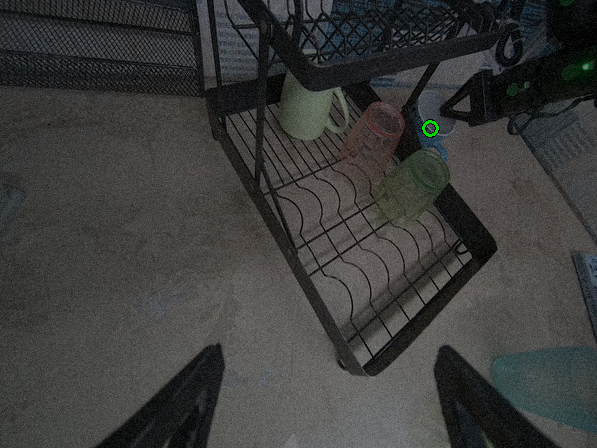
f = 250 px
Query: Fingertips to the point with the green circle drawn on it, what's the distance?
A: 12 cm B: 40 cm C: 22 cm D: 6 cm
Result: B
